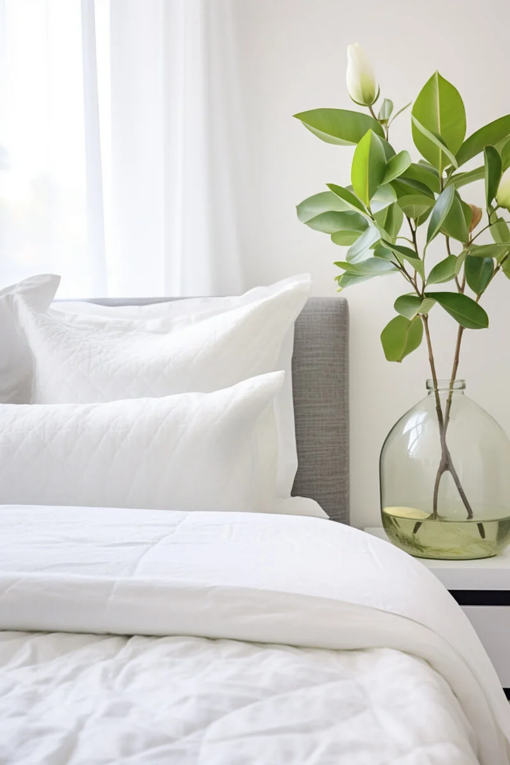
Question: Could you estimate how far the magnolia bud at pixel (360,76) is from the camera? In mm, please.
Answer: Roughly 2183 mm from the viewpoint.

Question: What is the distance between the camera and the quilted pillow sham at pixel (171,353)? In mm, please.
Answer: Roughly 2151 mm.

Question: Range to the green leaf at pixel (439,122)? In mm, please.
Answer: The green leaf at pixel (439,122) sits about 2104 mm away.

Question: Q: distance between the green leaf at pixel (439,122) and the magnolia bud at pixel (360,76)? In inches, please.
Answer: Straight line: 7.7 in.

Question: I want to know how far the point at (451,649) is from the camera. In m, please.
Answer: The depth is 1.439 m.

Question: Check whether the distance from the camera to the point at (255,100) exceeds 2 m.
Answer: yep

